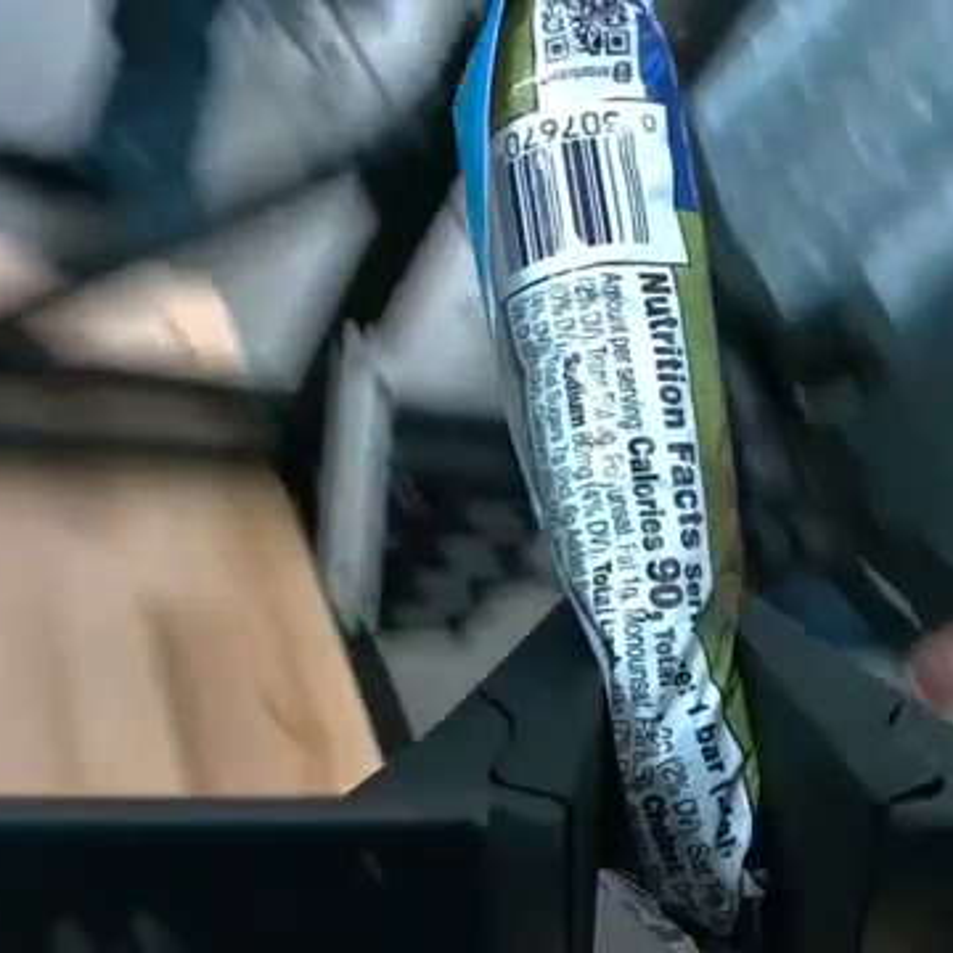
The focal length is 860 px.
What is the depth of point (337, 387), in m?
0.49
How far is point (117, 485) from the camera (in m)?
0.47
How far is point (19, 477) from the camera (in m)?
0.43
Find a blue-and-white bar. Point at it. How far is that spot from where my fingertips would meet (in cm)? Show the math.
Where the fingertips would meet: at (679, 634), depth ≈ 11.0 cm
Blue-and-white bar: at (612, 453), depth ≈ 8.4 cm
Forward = object depth − fingertip depth = 8.4 − 11.0 = -2.6 cm
Right of the fingertips ≈ -0.9 cm
Down from the fingertips ≈ -2.2 cm
Straight-line distance = √(forward² + right² + down²) = √((-2.6)² + (-0.9)² + (-2.2)²) = 3.5 cm
